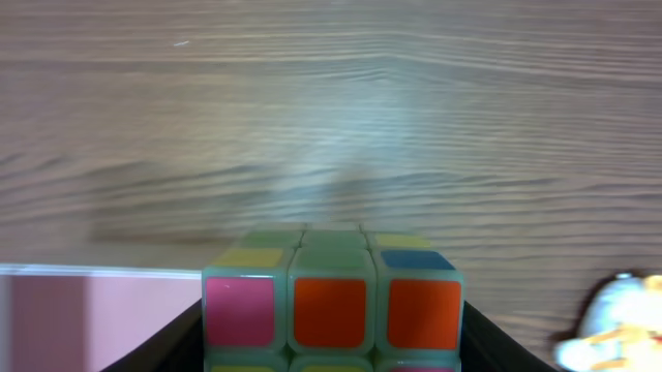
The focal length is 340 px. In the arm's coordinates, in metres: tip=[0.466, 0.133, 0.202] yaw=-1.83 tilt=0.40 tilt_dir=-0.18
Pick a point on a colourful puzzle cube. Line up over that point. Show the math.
Colourful puzzle cube: at (419, 280)
Going straight down, the gripper lands at: (327, 307)
Offset right in the image: about 0.020 m
Offset up in the image: about 0.017 m
Image right, in the arm's axes = (cos(yaw), sin(yaw)) = (cos(-1.83), sin(-1.83)) = (-0.256, -0.967)
Image up, in the arm's axes = (-sin(yaw), cos(yaw)) = (0.967, -0.256)
Move = offset right * image right + offset up * image up = 0.020 * (-0.256, -0.967) + 0.017 * (0.967, -0.256) = (0.011, -0.024) m
Target = tip + move = (0.466, 0.133) + (0.011, -0.024) = (0.477, 0.109) m
Distance to move = sqrt(0.011^2 + (-0.024)^2) = 0.026 m
Lined up before the move (within 0.02 m)? 0.026 >= 0.02, so no
